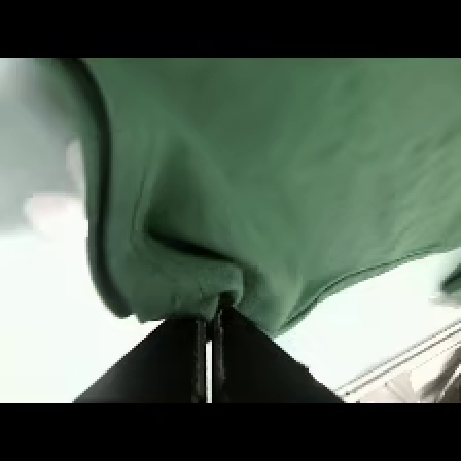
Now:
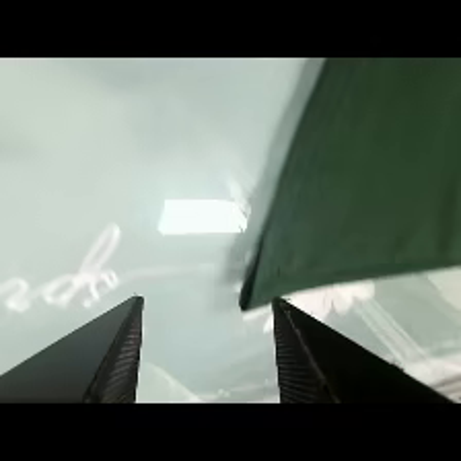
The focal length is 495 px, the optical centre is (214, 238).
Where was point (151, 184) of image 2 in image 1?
out of view
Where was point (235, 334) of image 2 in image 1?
[53, 364]
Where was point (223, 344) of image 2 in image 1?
[37, 382]
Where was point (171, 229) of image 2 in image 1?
out of view
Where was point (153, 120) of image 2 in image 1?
out of view
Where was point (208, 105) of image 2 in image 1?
out of view
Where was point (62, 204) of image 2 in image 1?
out of view
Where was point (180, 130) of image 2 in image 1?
out of view
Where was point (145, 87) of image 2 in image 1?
out of view
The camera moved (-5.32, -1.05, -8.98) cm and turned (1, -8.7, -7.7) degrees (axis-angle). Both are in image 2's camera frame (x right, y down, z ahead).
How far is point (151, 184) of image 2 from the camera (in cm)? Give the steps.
In image 1: out of view, so can't triangulate
Depth ≈ 20.9 cm
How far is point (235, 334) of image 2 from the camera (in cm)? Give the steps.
In image 1: (53, 364)
Lens distortion: small
With the camera's turn undone = (53, 364) rotated by (-1, 8.7, 7.7) degrees = (117, 351)
Parallax in x = 117 − 235 = -118 px
Pixels from centre = 117 − 214 = -97 px
Depth = (focal length × move right − pixels from centre × move ahead) / parallax = (495 × (-5.32) − (-97) × (-8.98)) / (-118) = (-2633.4 − 871.06) / (-118) = -3504.46 / (-118) = 29.7 cm
